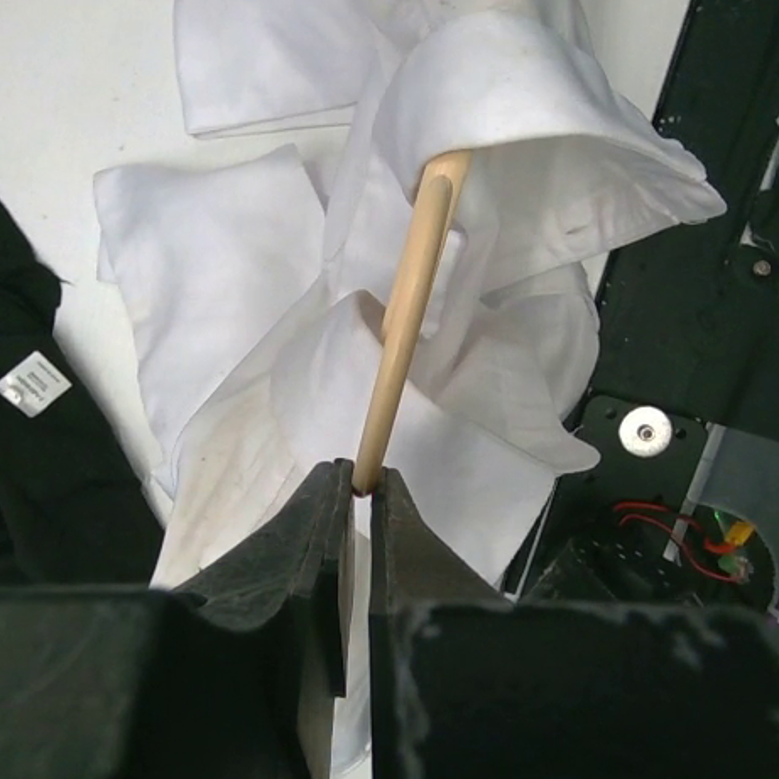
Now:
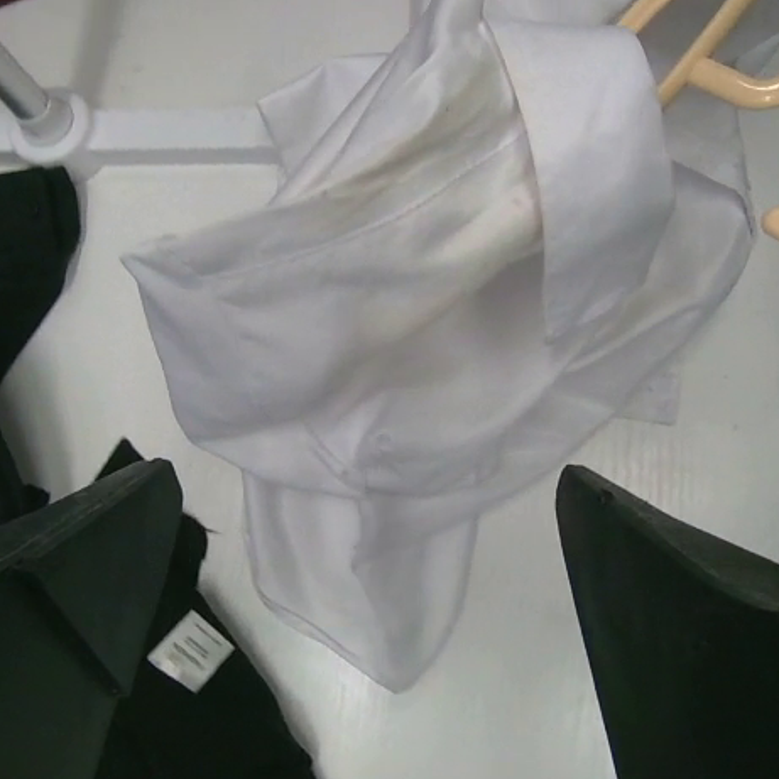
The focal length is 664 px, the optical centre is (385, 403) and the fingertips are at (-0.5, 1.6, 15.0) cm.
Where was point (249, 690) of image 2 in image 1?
[82, 421]
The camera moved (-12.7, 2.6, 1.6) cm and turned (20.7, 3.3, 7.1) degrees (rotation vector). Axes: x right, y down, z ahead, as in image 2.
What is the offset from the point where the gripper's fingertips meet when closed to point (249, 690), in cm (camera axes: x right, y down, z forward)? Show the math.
Match in image 1: (82, 421)
Lens distortion: small
Without the rotation = (82, 421) rotated by (-20.7, -3.3, -7.1) degrees = (24, 725)
Disparity in x = 24 - 249 = -225 px
Pixels from centre = 24 - 385 = -361 px
Depth = (focal length × move right - pixels from centre × move ahead) / disparity = (664 × (-12.7) - (-361) × 1.6) / (-225) = (-8432.8 - (-577.6)) / (-225) = -7855.2 / (-225) = 34.9 cm
Right of the camera = (x - centre x) × depth / focal length = (249 - 385) × 34.9 / 664 = -7.1 cm
Down from the camera = (y - centre y) × depth / focal length = (690 - 403) × 34.9 / 664 = 15.1 cm
From the fingertips = (right, down, depth) - fingertips = (-7.1, 15.1, 34.9) - (-0.5, 1.6, 15.0) = (-6.6, 13.5, 19.9) cm
Is that point where the fingertips would close? no
